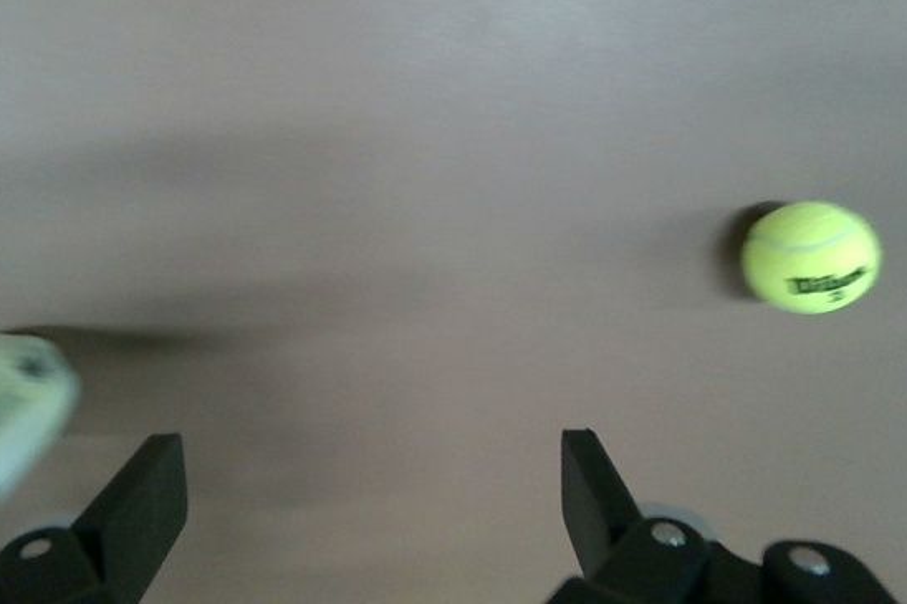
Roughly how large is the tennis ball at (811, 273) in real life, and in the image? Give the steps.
True size ~ 6.5 cm
Edges: (811, 202), (811, 313)
Apparent size = 313 - 202 = 111 px
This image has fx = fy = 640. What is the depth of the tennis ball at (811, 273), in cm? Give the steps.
Depth = focal length * true size / apparent size = 640 * 6.5 / 111 = 37.5 cm
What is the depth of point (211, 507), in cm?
42.1
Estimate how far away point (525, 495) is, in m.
0.440
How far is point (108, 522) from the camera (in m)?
0.113
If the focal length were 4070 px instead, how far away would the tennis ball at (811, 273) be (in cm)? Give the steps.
Depth = focal length * true size / apparent size = 4070 * 6.5 / 111 = 238.3 cm
